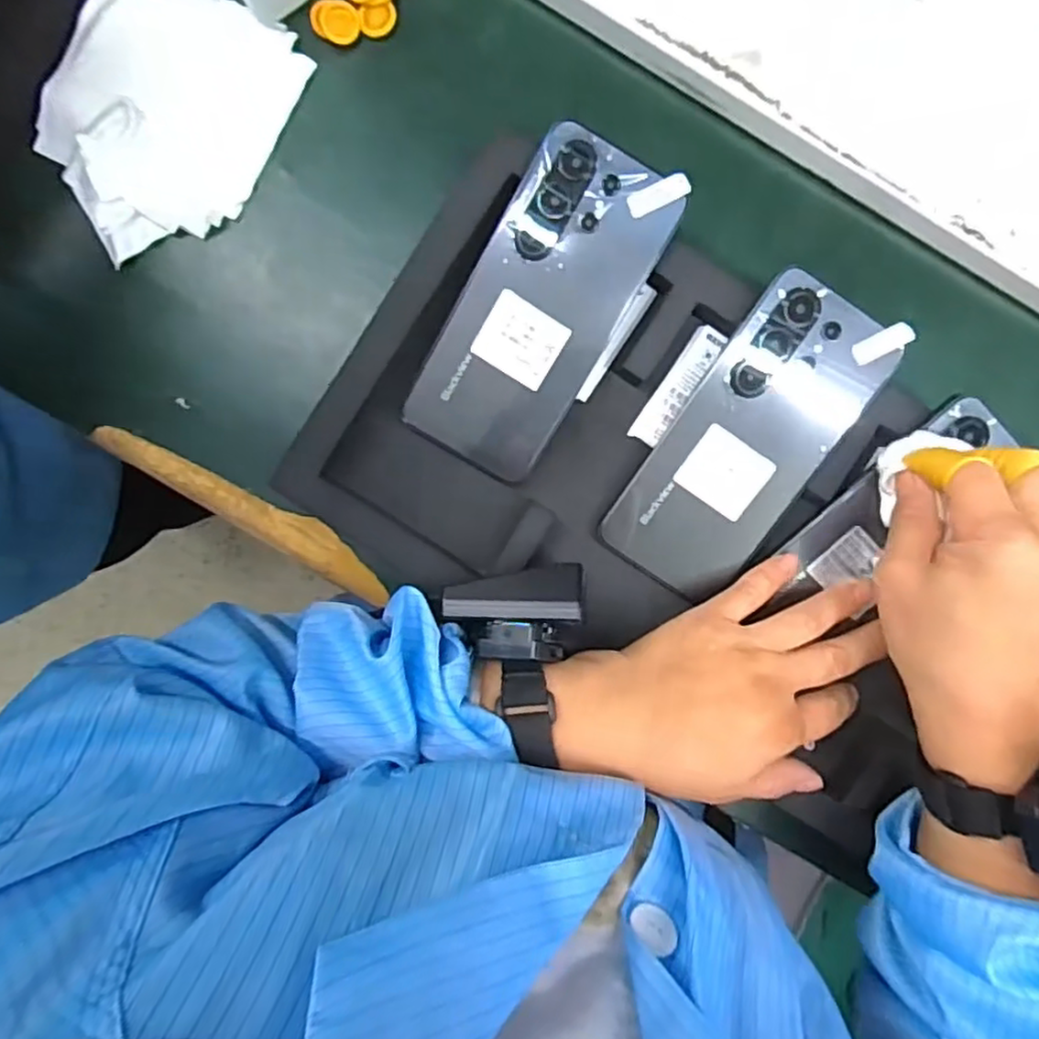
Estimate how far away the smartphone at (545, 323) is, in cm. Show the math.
Edge pixels: (627, 155), (462, 458)
Physical span across the line of sight: about 17.6 cm
Span in the image = sqrt((627 - 462)^2 + (458 - 155)^2) = 345 px
Focal length: about 680 px
Depth = focal length * physical span / span in the image = 680 * 17.6 / 345 = 34.7 cm
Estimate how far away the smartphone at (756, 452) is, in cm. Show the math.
Edge pixels: (847, 300), (646, 573)
Physical span across the line of sight: about 17.6 cm
Span in the image = sqrt((847 - 646)^2 + (573 - 300)^2) = 339 px
Depth = focal length * physical span / span in the image = 680 * 17.6 / 339 = 35.3 cm
